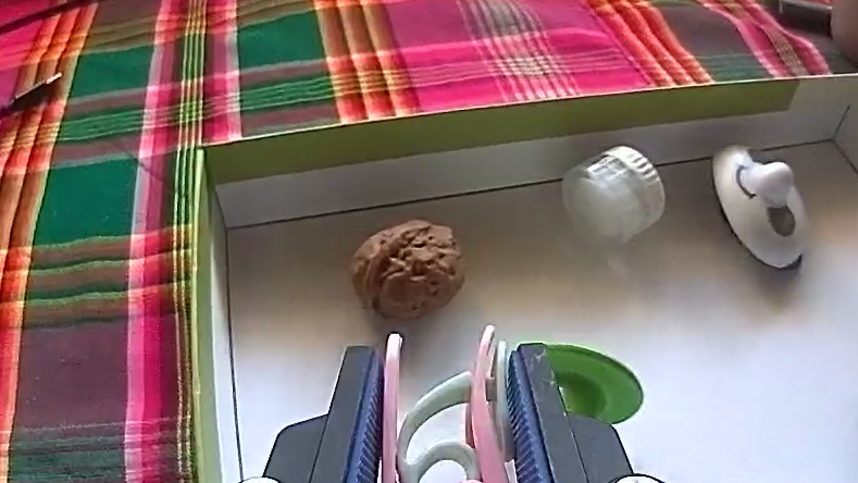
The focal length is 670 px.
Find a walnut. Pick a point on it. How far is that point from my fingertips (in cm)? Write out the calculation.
Where the fingertips would meet: pixel (440, 369), depth ≈ 13.1 cm
Walnut: pixel (407, 269), depth ≈ 16.5 cm
Ahead = object depth − fingertip depth = 16.5 − 13.1 = 3.4 cm
Right of the fingertips ≈ -0.8 cm
Down from the fingertips ≈ -1.6 cm
Total distance = √(ahead² + right² + down²) = √(3.4² + (-0.8)² + (-1.6)²) = 3.8 cm
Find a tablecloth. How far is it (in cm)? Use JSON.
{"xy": [465, 22], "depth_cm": 28.6}
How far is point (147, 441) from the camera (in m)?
0.15
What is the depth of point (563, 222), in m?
0.21
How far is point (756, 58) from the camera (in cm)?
28.8
